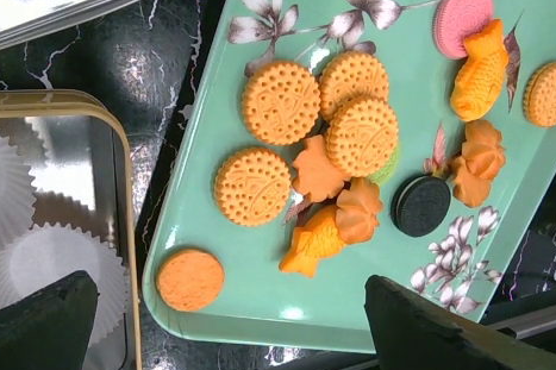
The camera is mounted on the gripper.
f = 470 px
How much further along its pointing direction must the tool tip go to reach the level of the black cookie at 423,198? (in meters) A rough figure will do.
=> Around 0.14 meters forward.
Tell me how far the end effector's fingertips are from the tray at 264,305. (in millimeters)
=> I'd put it at 184 millimeters.
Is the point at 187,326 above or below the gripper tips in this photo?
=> In the photo, the point at 187,326 is below the gripper tips.
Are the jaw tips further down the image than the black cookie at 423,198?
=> Yep.
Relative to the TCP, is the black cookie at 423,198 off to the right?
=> Yep
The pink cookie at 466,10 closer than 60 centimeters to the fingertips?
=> Yep
